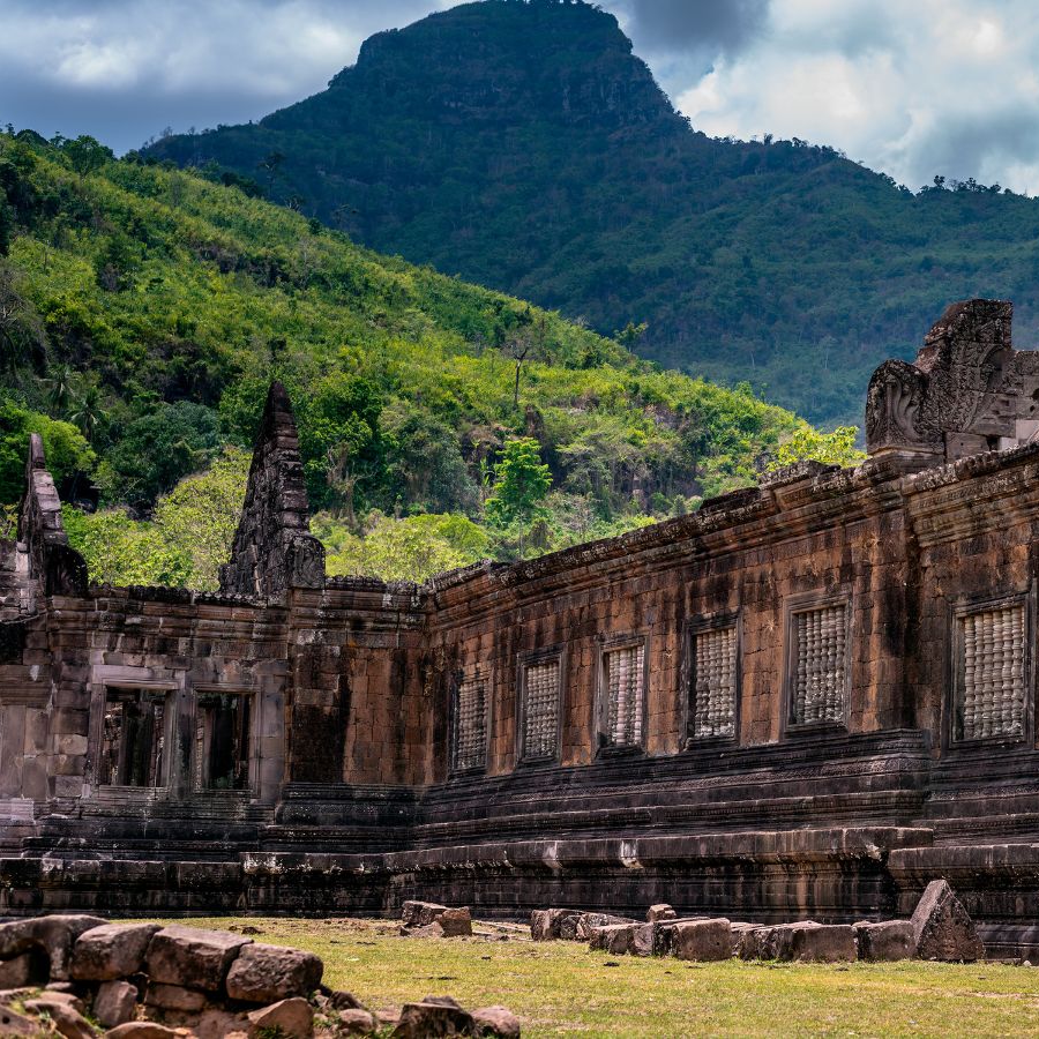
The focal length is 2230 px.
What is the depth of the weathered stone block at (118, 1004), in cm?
1024.2
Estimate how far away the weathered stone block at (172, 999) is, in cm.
1024.2
